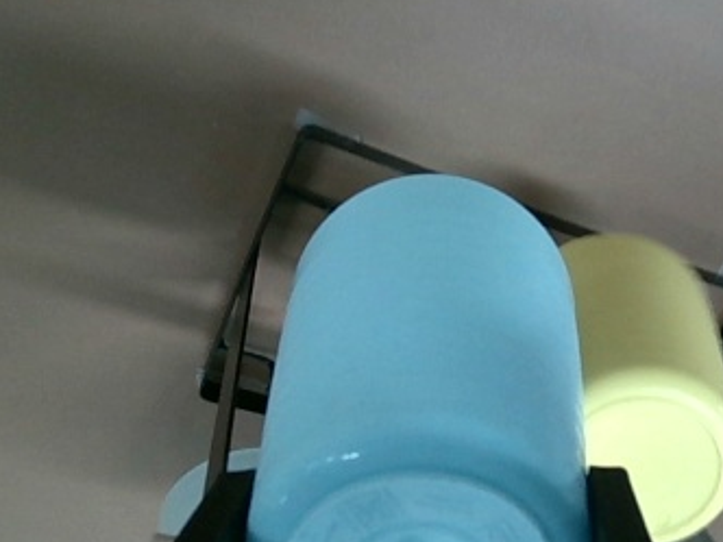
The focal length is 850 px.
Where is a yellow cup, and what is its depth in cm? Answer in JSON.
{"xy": [656, 386], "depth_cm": 23.6}
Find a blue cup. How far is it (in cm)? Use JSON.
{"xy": [414, 462], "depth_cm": 12.6}
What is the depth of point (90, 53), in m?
0.317
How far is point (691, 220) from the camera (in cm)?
39.4
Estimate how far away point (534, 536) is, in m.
0.129
